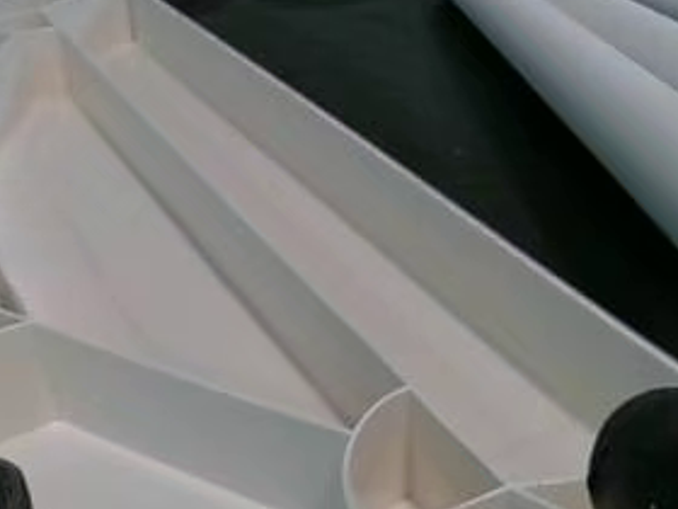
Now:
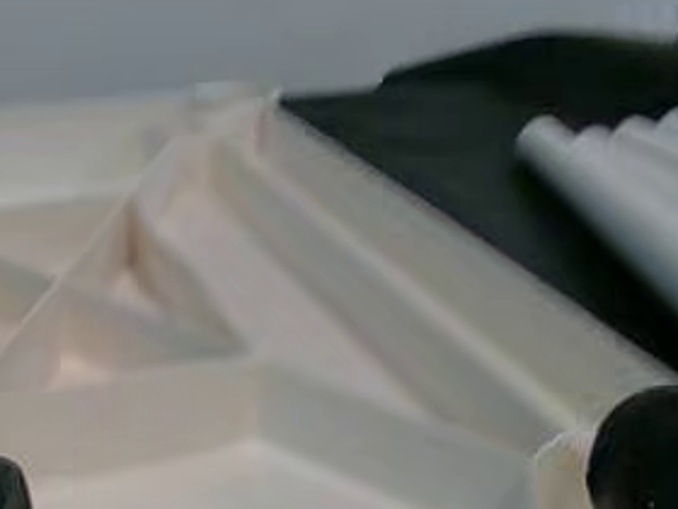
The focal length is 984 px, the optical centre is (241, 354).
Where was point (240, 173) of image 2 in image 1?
[88, 69]
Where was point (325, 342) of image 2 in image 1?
[156, 279]
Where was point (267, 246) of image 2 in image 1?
[112, 157]
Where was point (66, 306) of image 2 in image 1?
out of view
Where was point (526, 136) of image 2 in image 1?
out of view
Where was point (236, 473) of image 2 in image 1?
out of view
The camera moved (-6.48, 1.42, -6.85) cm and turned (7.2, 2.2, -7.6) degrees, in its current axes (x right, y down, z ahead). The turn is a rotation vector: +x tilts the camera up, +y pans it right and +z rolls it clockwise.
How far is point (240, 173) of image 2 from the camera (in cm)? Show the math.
Same point in image 1: (88, 69)
Lens distortion: small
With the camera's turn undone = (88, 69) rotated by (-7.2, -2.2, 7.6) degrees = (84, 178)
Disparity in x = 84 − 240 = -156 px
Pixels from centre = 84 − 241 = -157 px
Depth = (focal length × move right − pixels from centre × move ahead) ÷ disparity = (984 × (-6.48) − (-157) × (-6.85)) ÷ (-156) = (-6376.32 − 1075.45) ÷ (-156) = -7451.77 ÷ (-156) = 47.8 cm
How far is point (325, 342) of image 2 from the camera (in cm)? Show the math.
Same point in image 1: (156, 279)
Lens distortion: small
With the camera's turn undone = (156, 279) rotated by (-7.2, -2.2, 7.6) degrees = (121, 389)
Disparity in x = 121 − 325 = -204 px
Pixels from centre = 121 − 241 = -120 px
Depth = (focal length × move right − pixels from centre × move ahead) ÷ disparity = (984 × (-6.48) − (-120) × (-6.85)) ÷ (-204) = (-6376.32 − 822) ÷ (-204) = -7198.32 ÷ (-204) = 35.3 cm
